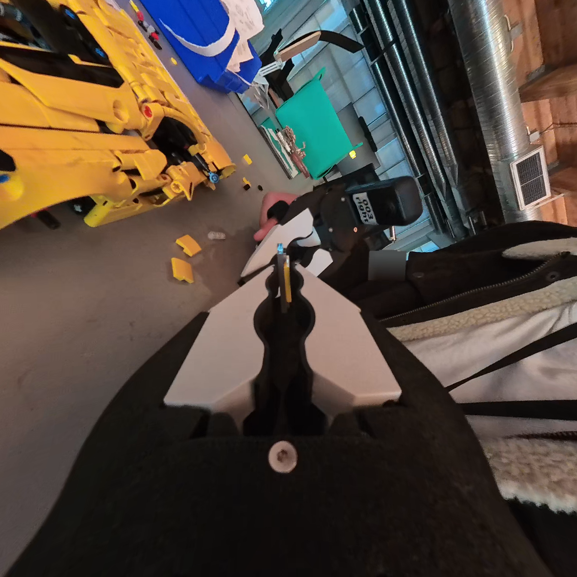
> which one closer to camera, point (529, 154) or point (177, 294)? Tell me briefly.
Closer: point (177, 294)
> Tell me which of point (121, 107) and point (491, 134) is more distant from the lens. Tell me briefly.
Point (491, 134) is further.
> Depth estimate for point (218, 232), please. Use cm. Tell me briefly.
It's 25.9 cm away.
> What depth would a depth sensor at the camera report for point (149, 110) in cm? Tell me briefly.
Maybe 13.4 cm.
> Is point (510, 168) out past 570 cm from the camera?
Nope
